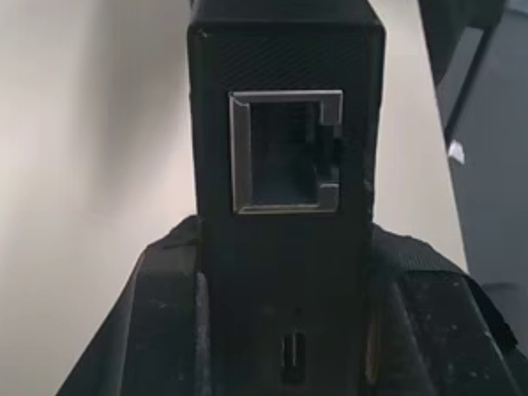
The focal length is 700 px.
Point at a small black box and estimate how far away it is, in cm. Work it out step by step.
Position in the image: (285, 30)
Edges: (196, 190), (371, 190)
Size in the image = 371 - 196 = 175 px
Real size ~ 2.0 cm
Depth = focal length * real size / size in the image = 700 * 2.0 / 175 = 8.0 cm
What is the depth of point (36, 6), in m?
0.277
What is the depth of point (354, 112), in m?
0.078
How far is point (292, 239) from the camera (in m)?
0.082
